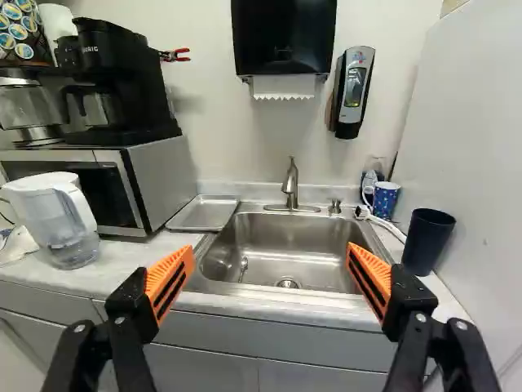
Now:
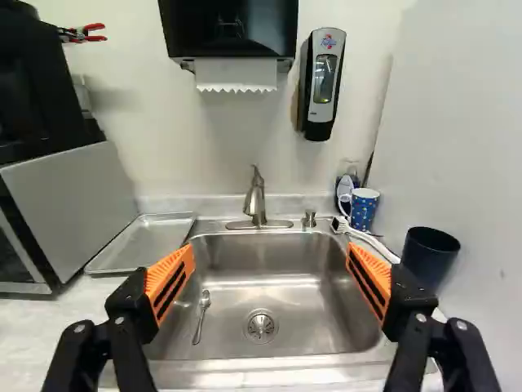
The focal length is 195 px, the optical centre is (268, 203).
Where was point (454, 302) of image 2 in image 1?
[451, 271]
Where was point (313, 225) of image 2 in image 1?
[338, 212]
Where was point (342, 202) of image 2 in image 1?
[366, 194]
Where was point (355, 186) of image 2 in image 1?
[378, 179]
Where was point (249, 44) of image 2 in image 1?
[296, 64]
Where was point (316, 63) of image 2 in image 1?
[348, 74]
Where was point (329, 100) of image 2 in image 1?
[358, 105]
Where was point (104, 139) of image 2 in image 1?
[181, 134]
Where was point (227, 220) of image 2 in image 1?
[265, 203]
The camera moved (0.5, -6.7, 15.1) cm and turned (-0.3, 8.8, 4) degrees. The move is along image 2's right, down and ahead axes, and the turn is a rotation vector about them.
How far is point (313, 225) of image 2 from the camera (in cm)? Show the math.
In image 1: (338, 212)
Lens distortion: small
Corrected for the turn = (338, 212) rotated by (0.3, -8.8, -4) degrees = (306, 207)
Shift in y = 207 - 225 = -18 px
Pixels from centre = 207 - 203 = 4 px
Depth = (focal length * move down - pixels from centre * move ahead) / shift = (195 * (-6.7) - 4 * 15.1) / (-18) = (-1306.5 - 60.4) / (-18) = -1366.9 / (-18) = 75.9 cm
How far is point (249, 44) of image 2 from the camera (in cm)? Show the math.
In image 1: (296, 64)
Lens distortion: small
Corrected for the turn = (296, 64) rotated by (0.3, -8.8, -4) degrees = (256, 63)
Shift in y = 63 - 44 = 19 px
Pixels from centre = 63 - 203 = -140 px
Depth = (focal length * move down - pixels from centre * move ahead) / shift = (195 * (-6.7) - (-140) * 15.1) / 19 = (-1306.5 - (-2114)) / 19 = 807.5 / 19 = 42.5 cm
